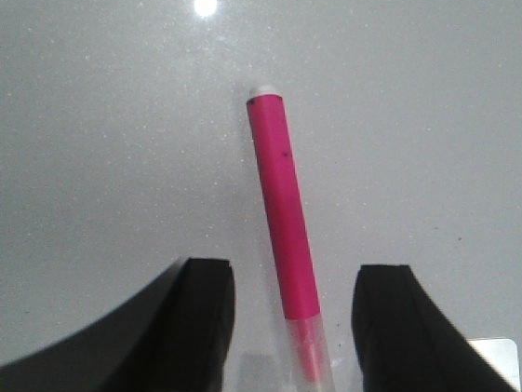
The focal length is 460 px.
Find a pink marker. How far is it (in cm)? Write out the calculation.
Location: (314, 385)
Edge pixels: (274, 253), (308, 246)
Apparent size = √((308 - 274)² + (253 - 246)²) = 35 px
Actual size ≈ 1.4 cm
Distance = focal length · actual size / apparent size = 460 · 1.4 / 35 = 18.4 cm
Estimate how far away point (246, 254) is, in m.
0.196
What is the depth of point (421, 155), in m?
0.205
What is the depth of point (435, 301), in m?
0.200
